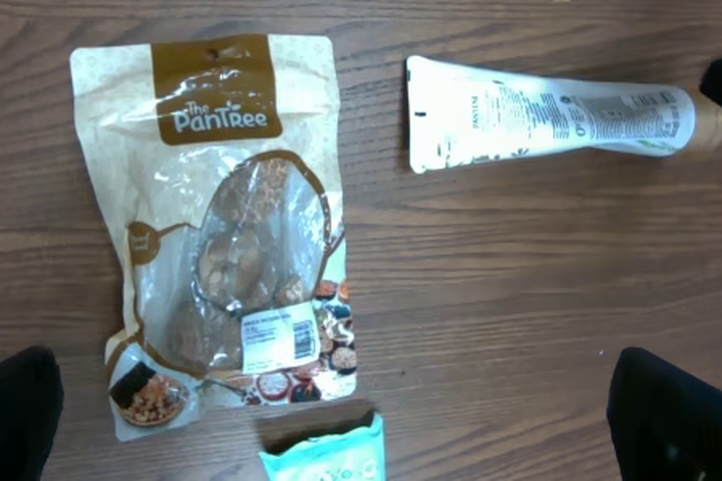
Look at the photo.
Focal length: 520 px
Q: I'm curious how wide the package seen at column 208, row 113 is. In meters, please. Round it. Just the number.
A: 0.13
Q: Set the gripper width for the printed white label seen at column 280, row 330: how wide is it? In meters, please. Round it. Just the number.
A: 0.05
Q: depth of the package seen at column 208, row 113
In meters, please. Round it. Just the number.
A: 0.30
